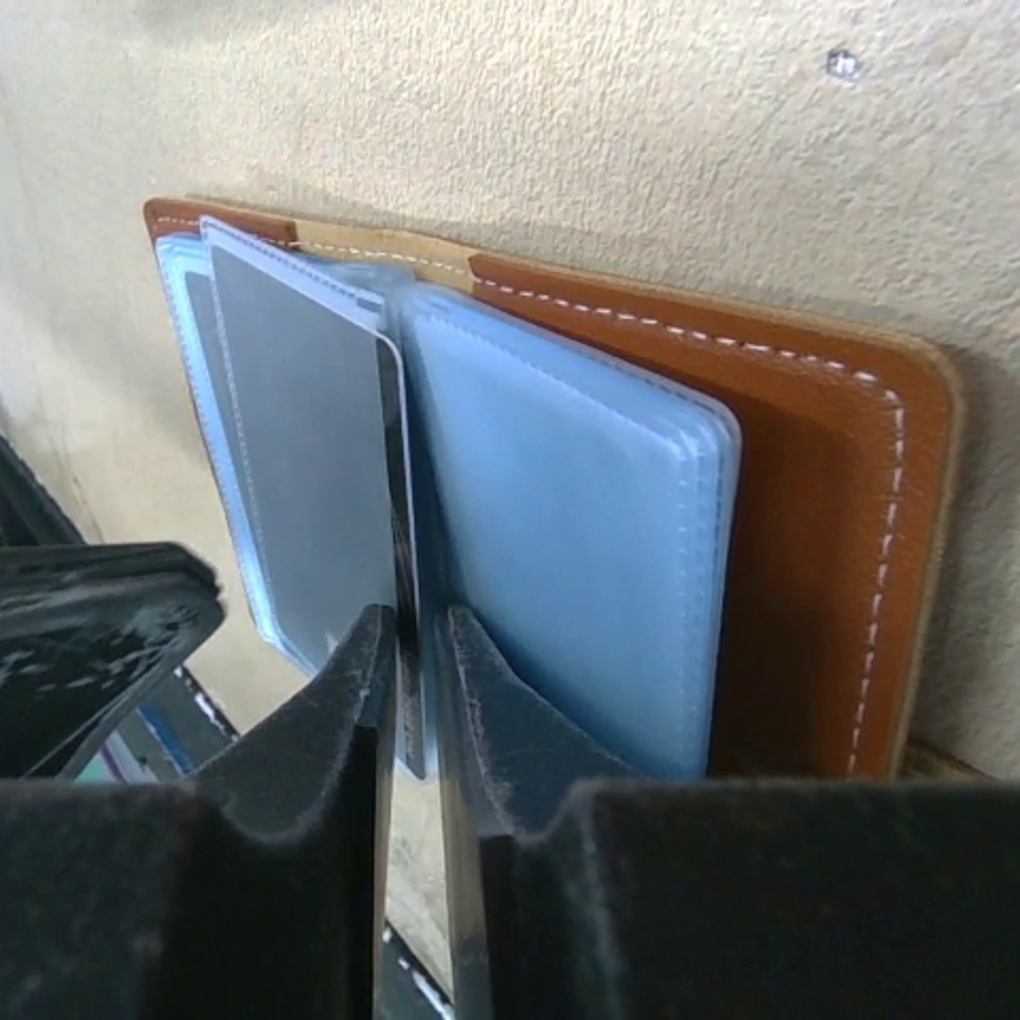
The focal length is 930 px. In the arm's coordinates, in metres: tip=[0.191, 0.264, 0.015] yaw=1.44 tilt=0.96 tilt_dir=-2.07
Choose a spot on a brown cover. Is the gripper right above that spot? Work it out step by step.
Brown cover: at (836, 392)
Going straight down, the gripper lands at: (456, 599)
Offset right in the picture: about 0.058 m
Offset up in the picture: about 0.063 m
Picture right, in the arm's axes = (cos(yaw), sin(yaw)) = (cos(1.44), sin(1.44)) = (0.130, 0.991)
Picture up, in the arm's axes = (-sin(yaw), cos(yaw)) = (-0.991, 0.130)
Move = offset right * picture right + offset up * picture up = 0.058 * (0.130, 0.991) + 0.063 * (-0.991, 0.130) = (-0.055, 0.066) m
Target = tip + move = (0.191, 0.264) + (-0.055, 0.066) = (0.136, 0.330) m
Distance to move = sqrt((-0.055)^2 + 0.066^2) = 0.086 m
Lined up (within 0.02 m)? 0.086 >= 0.02, so no
